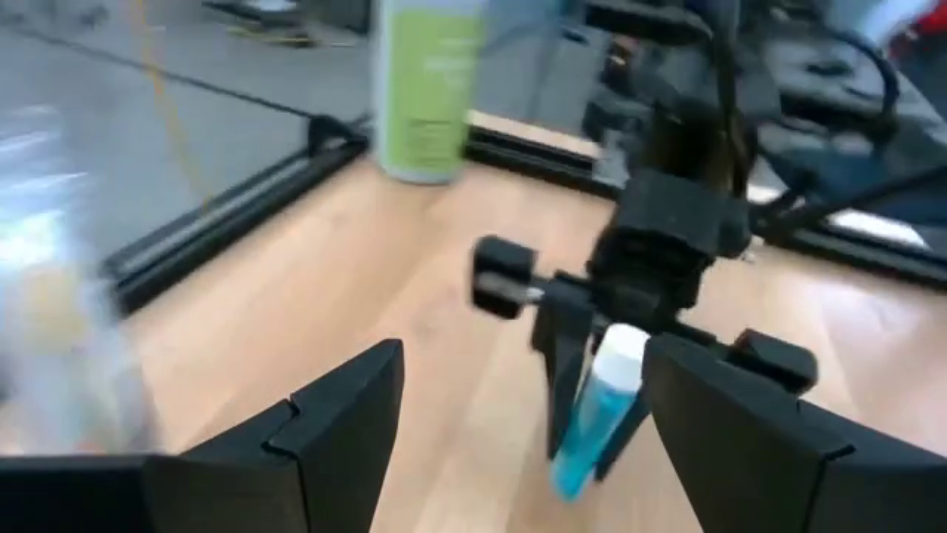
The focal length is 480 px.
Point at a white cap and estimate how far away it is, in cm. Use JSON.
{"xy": [619, 356], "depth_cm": 20.0}
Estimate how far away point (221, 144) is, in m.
2.360
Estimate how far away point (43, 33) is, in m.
3.155
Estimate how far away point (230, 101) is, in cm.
277.5
